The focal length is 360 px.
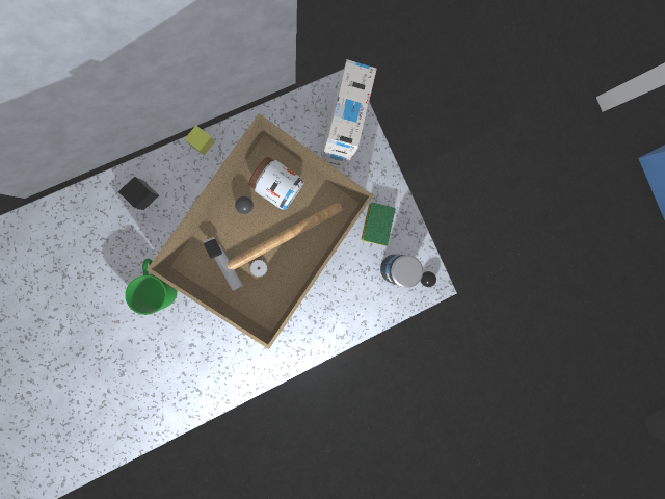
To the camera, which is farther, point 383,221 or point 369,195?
point 383,221

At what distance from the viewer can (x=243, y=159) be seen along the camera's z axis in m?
0.856

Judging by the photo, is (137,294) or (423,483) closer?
(137,294)

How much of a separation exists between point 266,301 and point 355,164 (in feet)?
1.331

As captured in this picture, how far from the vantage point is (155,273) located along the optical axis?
74.4 centimetres

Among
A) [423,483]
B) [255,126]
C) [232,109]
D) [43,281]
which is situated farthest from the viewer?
[423,483]

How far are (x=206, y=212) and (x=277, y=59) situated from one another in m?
0.864

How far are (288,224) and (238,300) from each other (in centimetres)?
22.2

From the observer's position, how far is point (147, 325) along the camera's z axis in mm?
856

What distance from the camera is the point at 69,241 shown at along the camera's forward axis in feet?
2.747

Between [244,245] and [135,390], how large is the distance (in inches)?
16.65

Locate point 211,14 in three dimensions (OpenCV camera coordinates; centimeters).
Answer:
(-33.8, -65.6, 101.3)

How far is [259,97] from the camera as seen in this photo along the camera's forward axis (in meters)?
1.652

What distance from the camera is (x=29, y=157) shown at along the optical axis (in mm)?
1280

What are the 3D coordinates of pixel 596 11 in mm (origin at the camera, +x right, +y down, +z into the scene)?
(1353, -1215, 1857)

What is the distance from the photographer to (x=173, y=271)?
83.1 centimetres

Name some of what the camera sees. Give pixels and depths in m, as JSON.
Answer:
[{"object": "box", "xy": [348, 113], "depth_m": 0.704}, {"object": "ball", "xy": [243, 205], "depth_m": 0.836}, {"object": "hammer", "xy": [270, 244], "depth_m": 0.860}, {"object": "cube", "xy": [200, 140], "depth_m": 0.829}]

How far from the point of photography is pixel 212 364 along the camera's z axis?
87.3 centimetres
